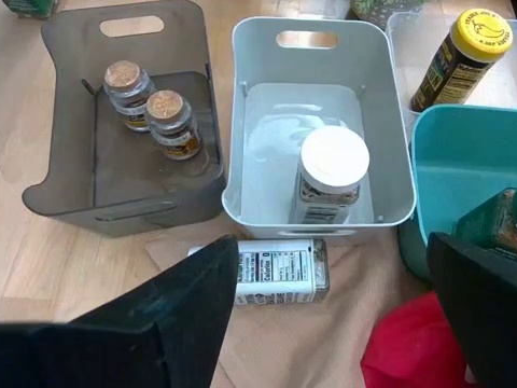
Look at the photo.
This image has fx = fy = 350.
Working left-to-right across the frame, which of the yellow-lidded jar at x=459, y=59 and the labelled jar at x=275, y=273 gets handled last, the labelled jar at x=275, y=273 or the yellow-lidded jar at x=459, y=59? The yellow-lidded jar.
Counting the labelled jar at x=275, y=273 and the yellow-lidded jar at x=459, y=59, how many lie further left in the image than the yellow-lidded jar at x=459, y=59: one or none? One.
